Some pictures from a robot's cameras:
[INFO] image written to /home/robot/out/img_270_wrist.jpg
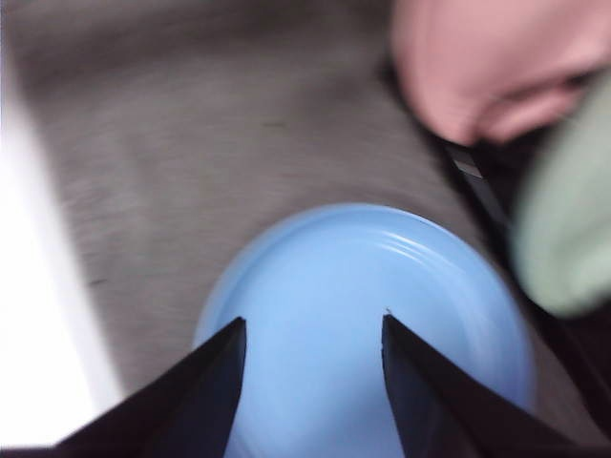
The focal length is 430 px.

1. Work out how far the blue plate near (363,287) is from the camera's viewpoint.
27.8cm.
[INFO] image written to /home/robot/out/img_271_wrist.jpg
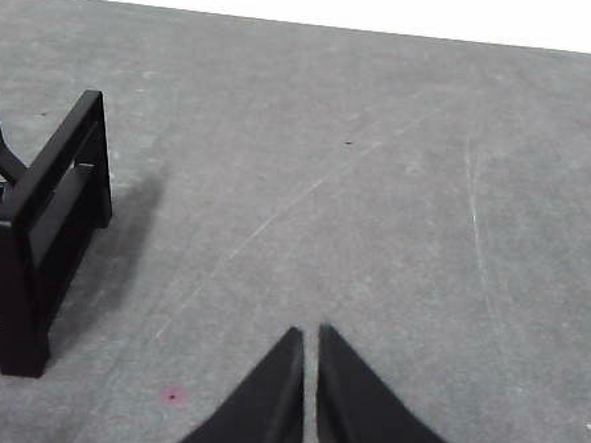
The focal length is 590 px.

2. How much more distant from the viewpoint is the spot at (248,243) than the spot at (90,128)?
4.7cm.
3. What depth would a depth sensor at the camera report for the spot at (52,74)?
49.5cm.
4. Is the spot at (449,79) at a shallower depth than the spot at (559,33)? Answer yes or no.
Yes.
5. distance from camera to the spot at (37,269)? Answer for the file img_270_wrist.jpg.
26.0cm.
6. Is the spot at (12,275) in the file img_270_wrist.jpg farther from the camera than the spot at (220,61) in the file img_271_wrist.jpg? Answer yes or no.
No.
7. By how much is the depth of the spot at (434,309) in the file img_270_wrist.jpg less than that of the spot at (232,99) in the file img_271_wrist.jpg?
21.3cm.
